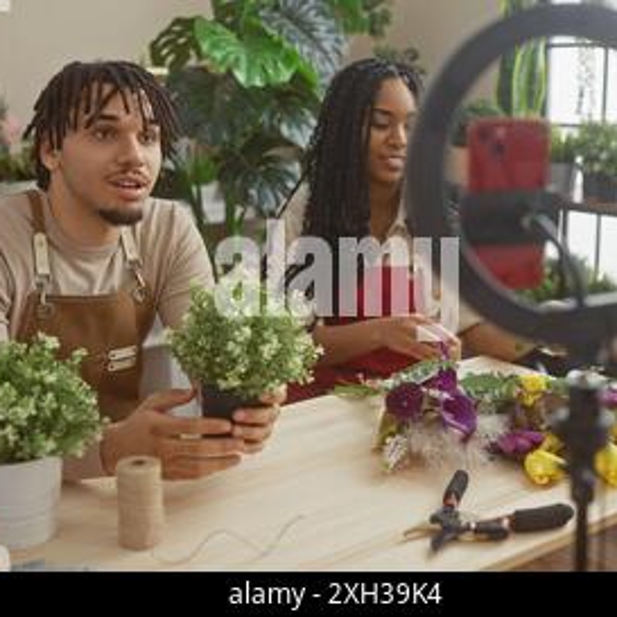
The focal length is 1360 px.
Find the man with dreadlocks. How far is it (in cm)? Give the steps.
Location: (98, 265)
Endpoints: (57, 75), (170, 478)
Span in pixels = sqrt((170 - 57)^2 + (478 - 75)^2) = 419 px
True span: about 67.8 cm
Depth = focal length * true span / span in pixels = 1360 * 67.8 / 419 = 220.1 cm
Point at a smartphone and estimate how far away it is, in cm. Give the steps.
Location: (509, 172)
Endpoints: (505, 118), (514, 288)
Span in pixels = sqrt((514 - 505)^2 + (288 - 118)^2) = 170 px
True span: about 15.2 cm
Depth = focal length * true span / span in pixels = 1360 * 15.2 / 170 = 121.6 cm
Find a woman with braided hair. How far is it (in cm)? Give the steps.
Location: (380, 218)
Endpoints: (349, 68), (394, 371)
Span in pixels = sqrt((394 - 349)^2 + (371 - 68)^2) = 306 px
True span: about 59.0 cm
Depth = focal length * true span / span in pixels = 1360 * 59.0 / 306 = 262.2 cm
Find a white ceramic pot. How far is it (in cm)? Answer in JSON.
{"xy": [16, 502], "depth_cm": 170.2}
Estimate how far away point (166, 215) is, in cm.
240.7
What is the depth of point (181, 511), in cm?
181.3
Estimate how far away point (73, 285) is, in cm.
225.9
